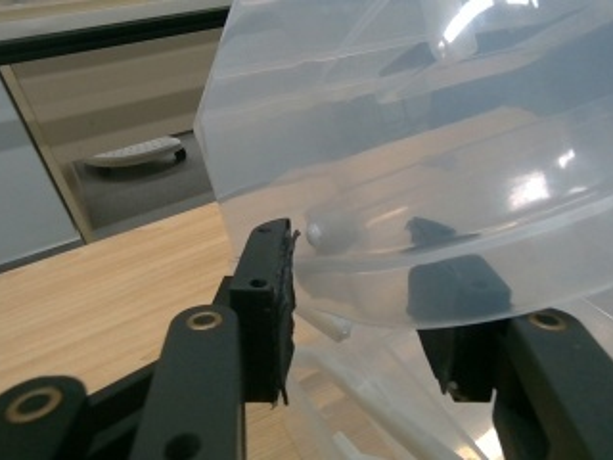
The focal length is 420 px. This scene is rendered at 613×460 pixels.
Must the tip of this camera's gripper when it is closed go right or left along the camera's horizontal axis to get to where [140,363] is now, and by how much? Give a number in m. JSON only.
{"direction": "left", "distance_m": 0.135}

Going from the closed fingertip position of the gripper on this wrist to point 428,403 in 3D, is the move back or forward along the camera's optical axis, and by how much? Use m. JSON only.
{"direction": "forward", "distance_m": 0.148}

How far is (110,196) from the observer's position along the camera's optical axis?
1.72m

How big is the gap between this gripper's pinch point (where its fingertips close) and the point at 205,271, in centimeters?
30.1

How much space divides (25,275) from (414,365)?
372 mm

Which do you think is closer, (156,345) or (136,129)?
(156,345)

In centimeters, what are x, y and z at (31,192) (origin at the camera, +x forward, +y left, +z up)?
(123.7, 82.0, 11.2)

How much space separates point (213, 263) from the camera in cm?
40.2

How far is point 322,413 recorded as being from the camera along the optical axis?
10.58 inches

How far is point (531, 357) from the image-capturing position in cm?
6.3

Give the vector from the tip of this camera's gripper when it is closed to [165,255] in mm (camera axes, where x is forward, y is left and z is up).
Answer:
(302, 151, -18)

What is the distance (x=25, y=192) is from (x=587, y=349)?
146.4 centimetres

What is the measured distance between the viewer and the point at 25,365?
0.32 metres

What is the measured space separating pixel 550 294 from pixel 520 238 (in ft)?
0.04

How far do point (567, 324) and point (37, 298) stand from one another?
1.396 ft

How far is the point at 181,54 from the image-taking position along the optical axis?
128.1 centimetres

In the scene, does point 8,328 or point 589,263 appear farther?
point 8,328

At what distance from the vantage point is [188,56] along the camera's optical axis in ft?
4.24

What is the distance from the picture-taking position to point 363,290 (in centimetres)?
9.0

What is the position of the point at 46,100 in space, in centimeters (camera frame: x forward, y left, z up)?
(117.0, 73.3, 36.5)

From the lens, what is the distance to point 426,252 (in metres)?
0.08

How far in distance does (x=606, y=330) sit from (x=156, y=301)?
1.176 ft

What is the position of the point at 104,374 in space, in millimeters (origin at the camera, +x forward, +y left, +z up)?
(308, 150, -107)

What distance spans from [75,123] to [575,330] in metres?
1.42

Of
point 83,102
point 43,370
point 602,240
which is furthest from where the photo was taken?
point 83,102

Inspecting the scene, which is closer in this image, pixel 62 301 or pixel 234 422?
pixel 234 422

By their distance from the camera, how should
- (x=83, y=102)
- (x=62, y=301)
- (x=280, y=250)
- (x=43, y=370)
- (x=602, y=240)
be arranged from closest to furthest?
1. (x=602, y=240)
2. (x=280, y=250)
3. (x=43, y=370)
4. (x=62, y=301)
5. (x=83, y=102)
